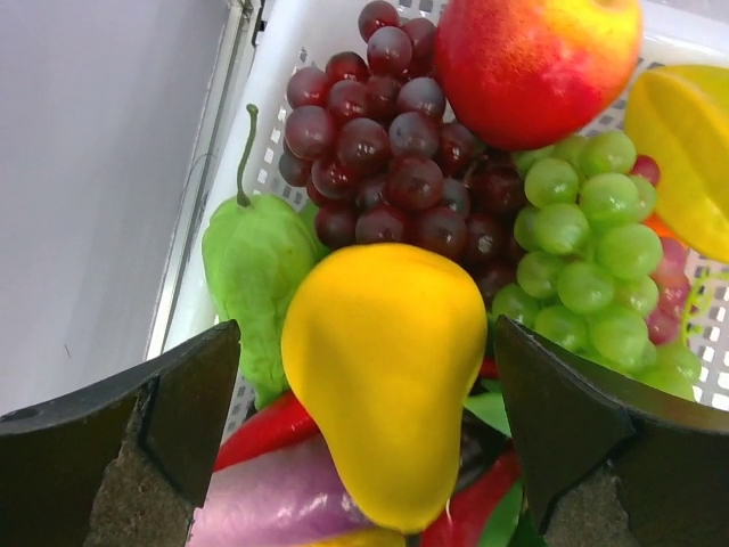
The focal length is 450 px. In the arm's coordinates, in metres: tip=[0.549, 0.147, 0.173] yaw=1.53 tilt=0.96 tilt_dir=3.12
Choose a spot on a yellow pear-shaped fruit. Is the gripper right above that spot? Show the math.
Yellow pear-shaped fruit: pixel (387, 365)
Spot straight below the gripper: (365, 331)
Offset right in the image ≈ 0.006 m
Offset up in the image ≈ -0.009 m
Image right, in the arm's axes = (cos(yaw), sin(yaw)) = (cos(1.53), sin(1.53)) = (0.041, 0.999)
Image up, in the arm's axes = (-sin(yaw), cos(yaw)) = (-0.999, 0.041)
Move = offset right · image right + offset up · image up = 0.006 · (0.041, 0.999) + (-0.009) · (-0.999, 0.041) = (0.009, 0.006) m
Target = tip + move = (0.549, 0.147) + (0.009, 0.006) = (0.558, 0.153) m
Length of the move = √(0.009² + 0.006²) = 0.011 m
Lined up (within 0.02 m)? 0.011 < 0.02, so yes
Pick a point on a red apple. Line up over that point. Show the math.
Red apple: pixel (535, 56)
Spot straight below the gripper: (365, 331)
Offset right in the image ≈ 0.057 m
Offset up in the image ≈ 0.091 m
Image right, in the arm's axes = (cos(yaw), sin(yaw)) = (cos(1.53), sin(1.53)) = (0.041, 0.999)
Image up, in the arm's axes = (-sin(yaw), cos(yaw)) = (-0.999, 0.041)
Move = offset right · image right + offset up · image up = 0.057 · (0.041, 0.999) + 0.091 · (-0.999, 0.041) = (-0.089, 0.061) m
Target = tip + move = (0.549, 0.147) + (-0.089, 0.061) = (0.460, 0.208) m
Length of the move = √((-0.089)² + 0.061²) = 0.108 m
Lined up to begin with (within 0.02 m)? 0.108 ≥ 0.02, so no
